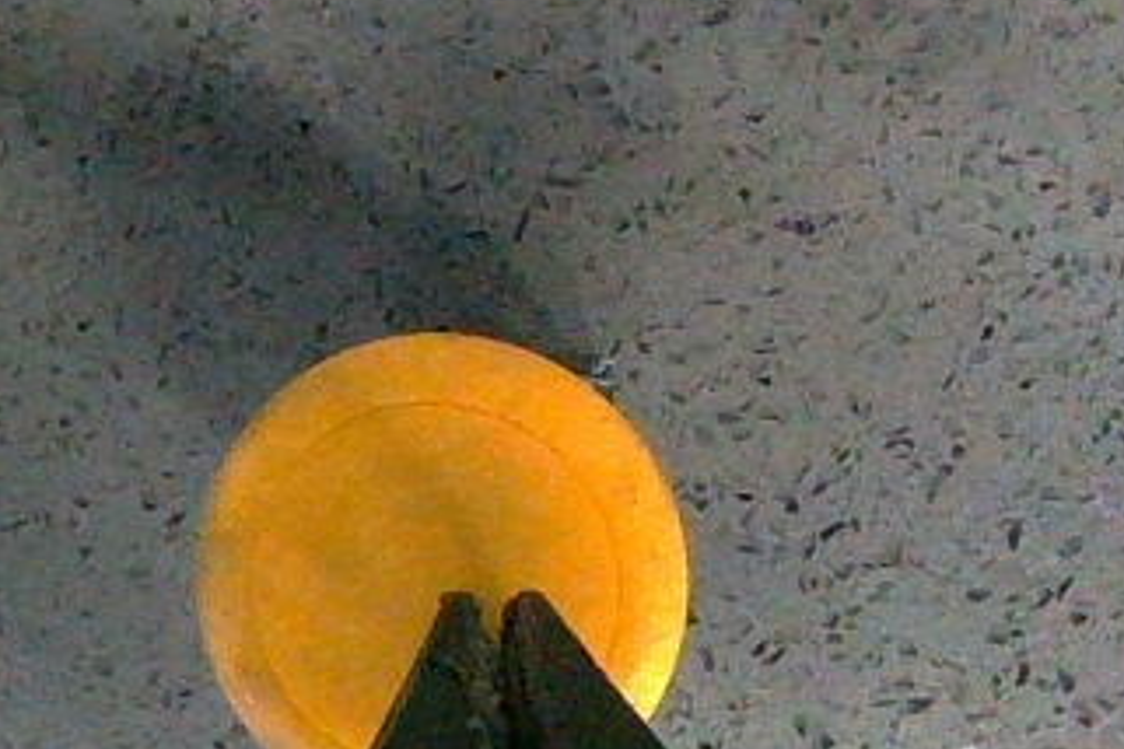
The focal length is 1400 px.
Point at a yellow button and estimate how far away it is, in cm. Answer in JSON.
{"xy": [439, 463], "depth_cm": 10.1}
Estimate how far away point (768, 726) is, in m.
0.17
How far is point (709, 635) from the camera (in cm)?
16.7
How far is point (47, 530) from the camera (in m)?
0.18
